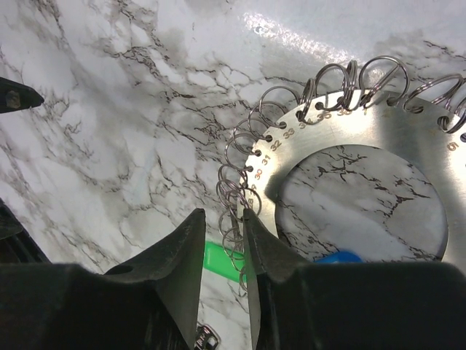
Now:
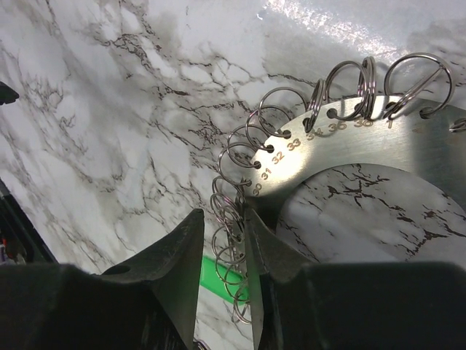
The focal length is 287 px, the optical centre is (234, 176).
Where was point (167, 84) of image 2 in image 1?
[174, 89]
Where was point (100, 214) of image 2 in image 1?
[105, 214]
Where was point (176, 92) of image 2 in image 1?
[183, 95]
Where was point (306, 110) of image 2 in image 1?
[298, 104]
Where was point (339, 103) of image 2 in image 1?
[324, 97]
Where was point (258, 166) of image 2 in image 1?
[259, 154]
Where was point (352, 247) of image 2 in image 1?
[340, 217]
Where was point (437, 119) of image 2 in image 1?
[399, 106]
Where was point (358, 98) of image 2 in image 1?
[339, 93]
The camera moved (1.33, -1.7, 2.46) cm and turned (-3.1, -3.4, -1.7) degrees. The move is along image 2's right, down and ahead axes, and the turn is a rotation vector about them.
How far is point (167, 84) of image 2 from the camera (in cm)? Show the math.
In image 1: (174, 89)
Lens distortion: small
Without the rotation = (174, 89) rotated by (3.1, 3.4, 1.7) degrees = (194, 71)
Parallax in x = 194 − 167 = 27 px
Pixels from centre = 194 − 234 = -40 px
Depth = (focal length × move right − pixels from centre × move ahead) / parallax = (287 × 1.33 − (-40) × 2.46) / 27 = (381.71 − (-98.4)) / 27 = 480.11 / 27 = 17.8 cm
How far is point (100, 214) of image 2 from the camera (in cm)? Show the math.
In image 1: (105, 214)
Lens distortion: small
Without the rotation = (105, 214) rotated by (3.1, 3.4, 1.7) degrees = (125, 194)
Parallax in x = 125 − 100 = 25 px
Pixels from centre = 125 − 234 = -109 px
Depth = (focal length × move right − pixels from centre × move ahead) / parallax = (287 × 1.33 − (-109) × 2.46) / 25 = (381.71 − (-268.14)) / 25 = 649.85 / 25 = 26.0 cm
